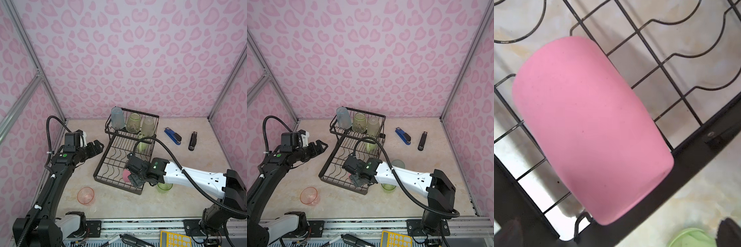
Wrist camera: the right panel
Measured from the camera, the pink cup at (590, 130) is 0.13 m away.
The object referred to as the pink cup at (590, 130) is roughly 0.11 m long.
The true width of the pink cup at (590, 130) is 0.07 m.
